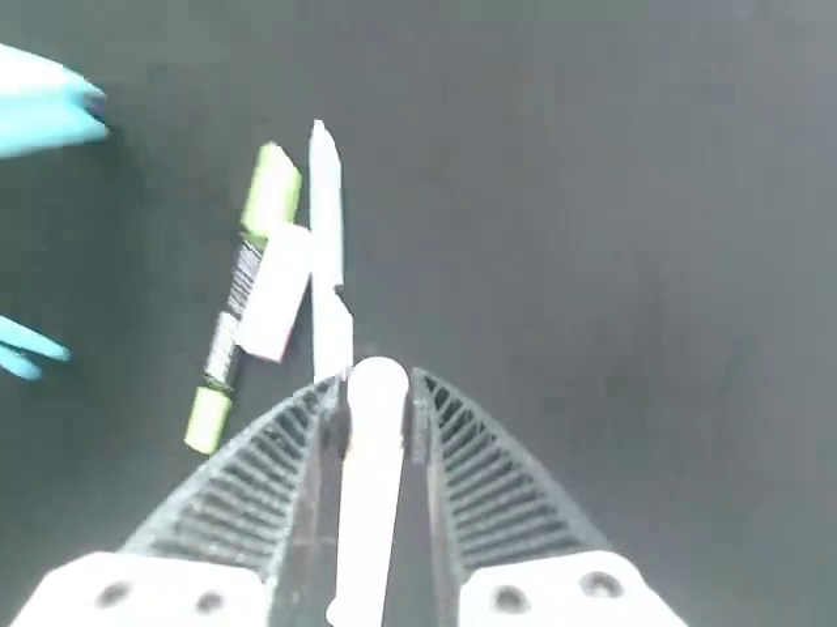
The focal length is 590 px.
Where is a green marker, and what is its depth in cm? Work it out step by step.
Position in the image: (275, 186)
Opposite edges: (204, 453), (284, 154)
Span in the image = sqrt((284 - 204)**2 + (453 - 154)**2) = 310 px
Physical span ~ 14.3 cm
Depth = focal length * physical span / span in the image = 590 * 14.3 / 310 = 27.2 cm
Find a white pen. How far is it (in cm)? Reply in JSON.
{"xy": [332, 325], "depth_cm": 28.6}
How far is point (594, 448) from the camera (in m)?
0.306
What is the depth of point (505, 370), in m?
0.301
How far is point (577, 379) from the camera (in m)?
0.309
